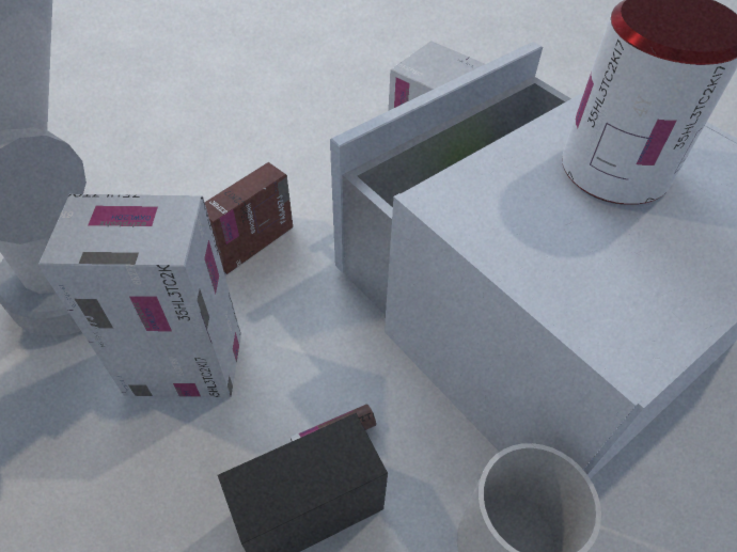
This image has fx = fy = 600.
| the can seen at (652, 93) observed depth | 33 centimeters |
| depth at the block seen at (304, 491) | 37 centimeters |
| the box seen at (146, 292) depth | 37 centimeters |
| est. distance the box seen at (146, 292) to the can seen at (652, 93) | 32 centimeters |
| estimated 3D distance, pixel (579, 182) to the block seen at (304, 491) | 27 centimeters |
